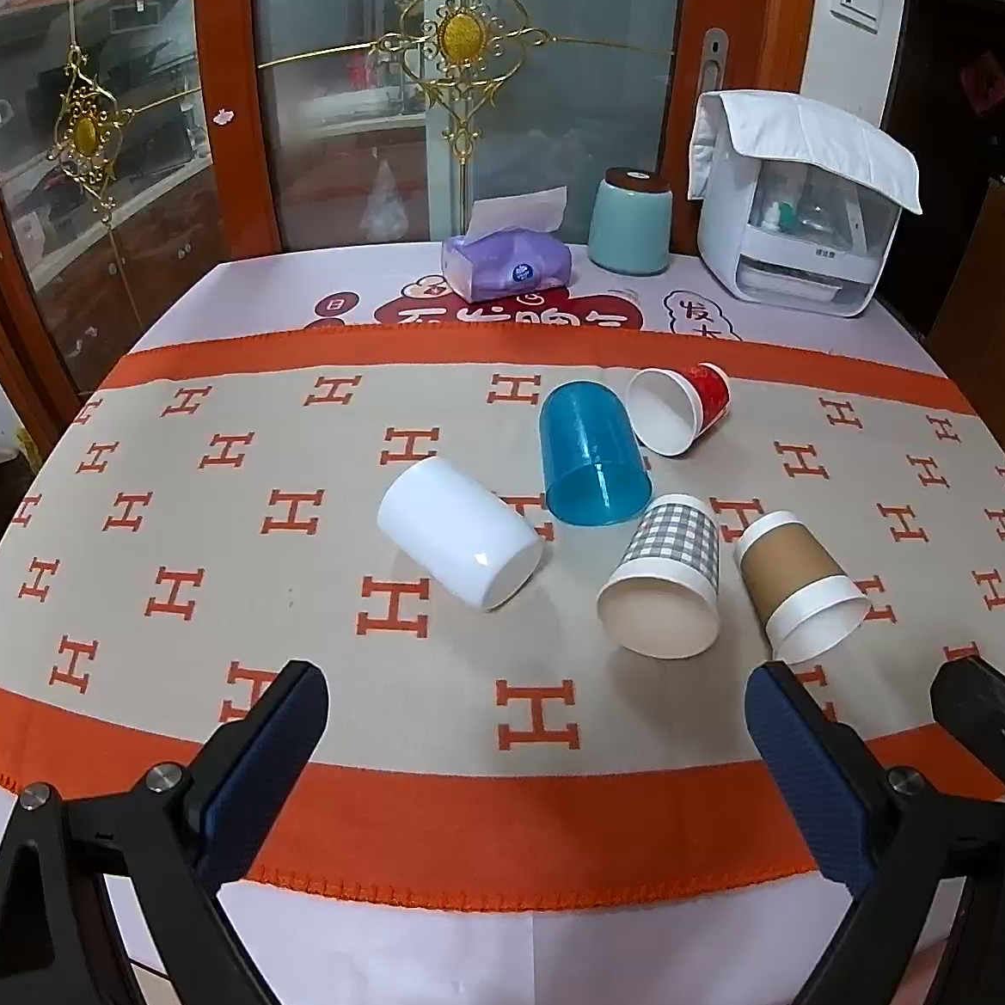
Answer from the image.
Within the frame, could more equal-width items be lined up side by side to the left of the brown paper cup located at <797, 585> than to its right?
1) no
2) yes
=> 2
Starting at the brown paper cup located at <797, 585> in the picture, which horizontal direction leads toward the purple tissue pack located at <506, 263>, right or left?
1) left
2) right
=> 1
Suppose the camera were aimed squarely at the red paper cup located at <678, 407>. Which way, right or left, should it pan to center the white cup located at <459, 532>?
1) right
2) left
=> 2
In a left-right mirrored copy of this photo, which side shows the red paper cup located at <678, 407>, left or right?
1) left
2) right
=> 1
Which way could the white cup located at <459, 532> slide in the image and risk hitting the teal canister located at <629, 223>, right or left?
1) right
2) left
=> 1
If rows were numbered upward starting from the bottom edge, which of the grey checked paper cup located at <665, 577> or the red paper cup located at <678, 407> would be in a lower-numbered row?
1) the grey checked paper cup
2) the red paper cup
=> 1
